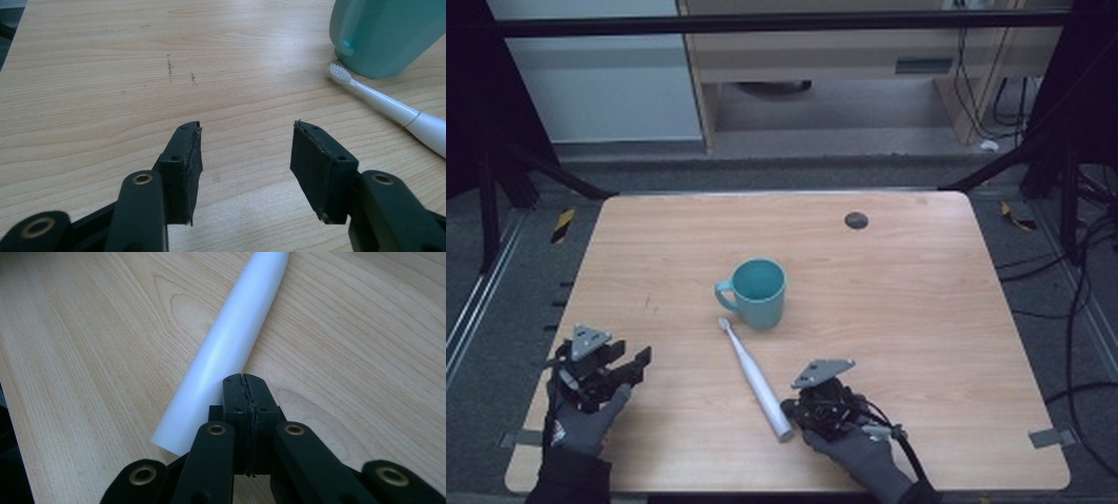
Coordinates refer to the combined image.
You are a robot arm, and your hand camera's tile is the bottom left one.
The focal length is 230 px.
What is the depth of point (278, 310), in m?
0.142
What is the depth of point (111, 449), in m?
0.120
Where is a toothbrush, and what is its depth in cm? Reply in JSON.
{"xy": [226, 351], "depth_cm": 11.9}
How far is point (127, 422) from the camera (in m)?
0.125
